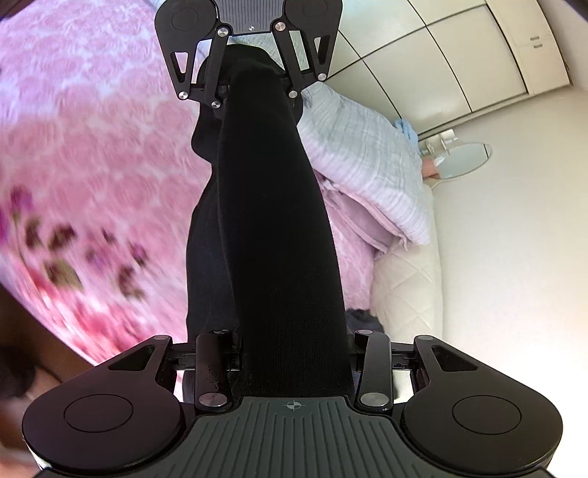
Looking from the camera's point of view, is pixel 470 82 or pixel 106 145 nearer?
pixel 106 145

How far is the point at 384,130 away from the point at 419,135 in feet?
3.503

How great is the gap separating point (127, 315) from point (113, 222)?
0.191m

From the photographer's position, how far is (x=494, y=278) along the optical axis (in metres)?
1.052

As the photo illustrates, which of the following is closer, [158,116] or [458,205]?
[158,116]

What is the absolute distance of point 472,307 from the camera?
3.434ft

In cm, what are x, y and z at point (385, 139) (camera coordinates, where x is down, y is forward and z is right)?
(-61.1, 128.1, 45.1)

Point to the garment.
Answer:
[268, 221]

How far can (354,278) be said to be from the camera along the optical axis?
1153 millimetres

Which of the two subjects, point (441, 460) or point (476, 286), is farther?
point (476, 286)

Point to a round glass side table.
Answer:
[463,162]

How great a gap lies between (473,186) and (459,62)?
1100mm

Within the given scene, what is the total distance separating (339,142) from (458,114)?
5.350 feet

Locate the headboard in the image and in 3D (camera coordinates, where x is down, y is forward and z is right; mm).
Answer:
(404,279), at (100, 1109, 455)

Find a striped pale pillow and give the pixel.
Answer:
(364, 162)

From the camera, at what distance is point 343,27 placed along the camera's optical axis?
1.517 m

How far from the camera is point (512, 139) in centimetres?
138.3

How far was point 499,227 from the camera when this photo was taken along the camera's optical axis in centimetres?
117.3

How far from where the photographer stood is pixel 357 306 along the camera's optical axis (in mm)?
1102

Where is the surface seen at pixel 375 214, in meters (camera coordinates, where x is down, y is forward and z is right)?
(-0.184, 1.165, 0.340)

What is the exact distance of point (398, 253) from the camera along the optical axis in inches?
47.37
